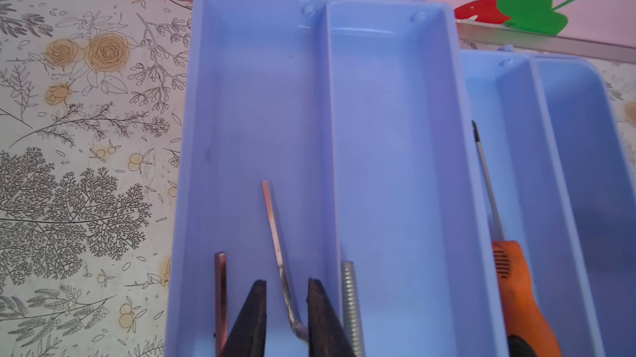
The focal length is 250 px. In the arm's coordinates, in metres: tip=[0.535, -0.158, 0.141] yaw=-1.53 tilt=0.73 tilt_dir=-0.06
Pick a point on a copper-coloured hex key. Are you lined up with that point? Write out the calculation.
Copper-coloured hex key: pixel (300, 329)
Going straight down, the gripper lands at: (283, 284)
Gap right in the picture ≈ 0.007 m
Gap up in the picture ≈ -0.016 m
Picture right, in the arm's axes = (cos(yaw), sin(yaw)) = (cos(-1.53), sin(-1.53)) = (0.041, -0.999)
Picture up, in the arm's axes = (-sin(yaw), cos(yaw)) = (0.999, 0.041)
Move = gap right × picture right + gap up × picture up = 0.007 × (0.041, -0.999) + (-0.016) × (0.999, 0.041) = (-0.016, -0.008) m
Target = tip + move = (0.535, -0.158) + (-0.016, -0.008) = (0.519, -0.166) m
Distance to move = √((-0.016)² + (-0.008)²) = 0.018 m
Lined up (within 0.02 m)? 0.018 < 0.02, so yes
